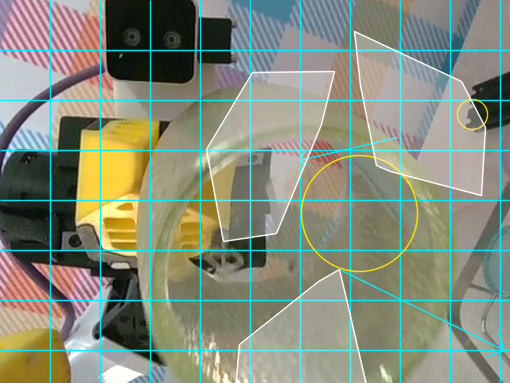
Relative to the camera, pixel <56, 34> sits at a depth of 677 millimetres.
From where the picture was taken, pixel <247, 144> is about 85 millimetres away.
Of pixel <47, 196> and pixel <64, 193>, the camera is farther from pixel <47, 196>.
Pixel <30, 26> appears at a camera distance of 670 millimetres.
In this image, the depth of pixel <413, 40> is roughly 752 millimetres.
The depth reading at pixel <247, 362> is 101 millimetres.
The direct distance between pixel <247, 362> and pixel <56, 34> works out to 678 millimetres.
